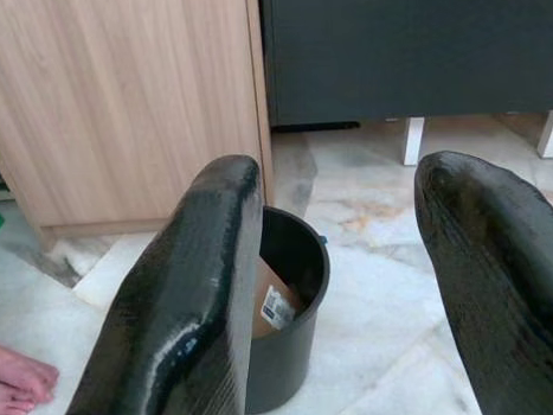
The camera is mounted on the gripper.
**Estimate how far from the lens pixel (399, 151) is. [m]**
From the lens, pixel (399, 151) is about 1.435 m away.

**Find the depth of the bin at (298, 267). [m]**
The estimated depth of the bin at (298, 267) from the camera is 0.871 m.

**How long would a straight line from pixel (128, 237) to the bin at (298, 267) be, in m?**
Pixel (128, 237) and the bin at (298, 267) are 0.541 m apart.

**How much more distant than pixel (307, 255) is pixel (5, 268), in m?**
The depth of pixel (5, 268) exceeds that of pixel (307, 255) by 0.326 m.

